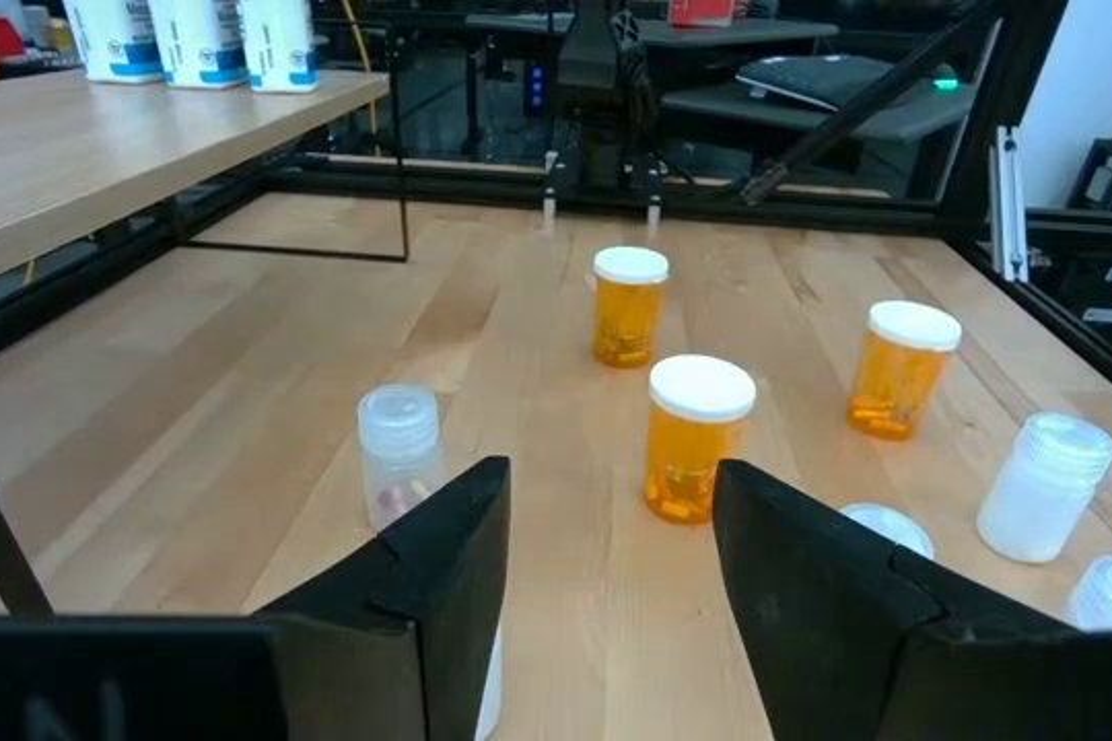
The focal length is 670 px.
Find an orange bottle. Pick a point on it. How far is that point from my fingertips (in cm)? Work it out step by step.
Where the fingertips would meet: at (617, 493), depth ≈ 11.0 cm
Orange bottle: at (913, 336), depth ≈ 34.1 cm
Ahead = object depth - fingertip depth = 34.1 - 11.0 = 23.1 cm
Right of the fingertips ≈ 17.4 cm
Down from the fingertips ≈ -4.0 cm
Distance = √(ahead² + right² + down²) = √(23.1² + 17.4² + (-4.0)²) = 29.2 cm
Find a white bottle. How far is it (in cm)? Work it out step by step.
Pixel: (200, 38)
Edge pixels: (159, 44), (241, 44)
Size in the image = 241 - 159 = 82 px
Real size ≈ 4.7 cm
Depth = focal length × real size / size in the image = 670 × 4.7 / 82 = 38.4 cm
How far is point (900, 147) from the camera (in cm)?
85.5
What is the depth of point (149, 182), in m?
0.24
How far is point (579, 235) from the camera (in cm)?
65.1
